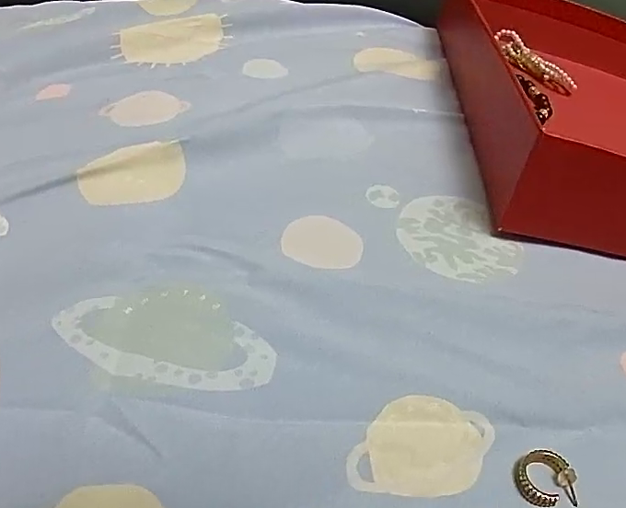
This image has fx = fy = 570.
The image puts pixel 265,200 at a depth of 22.4 centimetres.
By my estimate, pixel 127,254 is 19.6 centimetres from the camera.
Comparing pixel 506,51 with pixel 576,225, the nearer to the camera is pixel 576,225.
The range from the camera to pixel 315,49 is 33.6 centimetres.
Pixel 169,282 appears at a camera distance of 18.8 centimetres.
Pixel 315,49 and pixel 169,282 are 20.5 centimetres apart.
